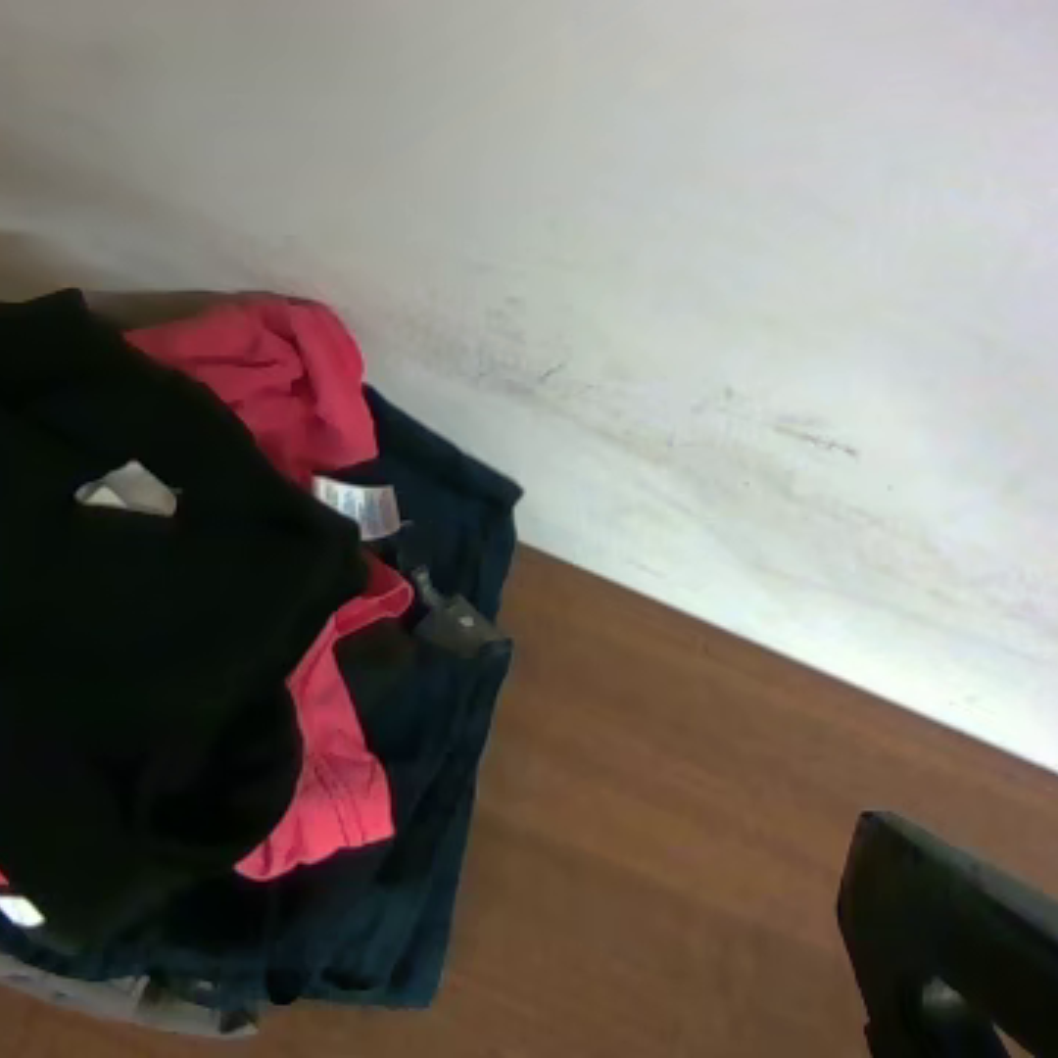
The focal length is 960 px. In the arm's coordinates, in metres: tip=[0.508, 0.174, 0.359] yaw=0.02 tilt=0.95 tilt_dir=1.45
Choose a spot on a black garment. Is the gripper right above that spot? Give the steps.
Black garment: at (54, 642)
Spot straight below the gripper: (223, 984)
Offset right in the picture ≈ -0.067 m
Offset up in the picture ≈ 0.096 m
Picture right, in the arm's axes = (cos(yaw), sin(yaw)) = (cos(0.02), sin(0.02)) = (1.000, 0.020)
Picture up, in the arm's axes = (-sin(yaw), cos(yaw)) = (-0.020, 1.000)
Move = offset right * picture right + offset up * picture up = -0.067 * (1.000, 0.020) + 0.096 * (-0.020, 1.000) = (-0.069, 0.095) m
Target = tip + move = (0.508, 0.174) + (-0.069, 0.095) = (0.439, 0.269) m
Length of the move = sqrt((-0.069)^2 + 0.095^2) = 0.117 m
Lined up (within 0.02 m)? 0.117 >= 0.02, so no
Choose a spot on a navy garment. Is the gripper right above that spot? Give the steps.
Navy garment: at (336, 930)
Spot straight below the gripper: (223, 984)
Offset right in the picture ≈ 0.042 m
Offset up in the picture ≈ 0.020 m
Picture right, in the arm's axes = (cos(yaw), sin(yaw)) = (cos(0.02), sin(0.02)) = (1.000, 0.020)
Picture up, in the arm's axes = (-sin(yaw), cos(yaw)) = (-0.020, 1.000)
Move = offset right * picture right + offset up * picture up = 0.042 * (1.000, 0.020) + 0.020 * (-0.020, 1.000) = (0.042, 0.021) m
Target = tip + move = (0.508, 0.174) + (0.042, 0.021) = (0.550, 0.195) m
Length of the move = sqrt(0.042^2 + 0.021^2) = 0.047 m
Lined up (within 0.02 m)? 0.047 >= 0.02, so no
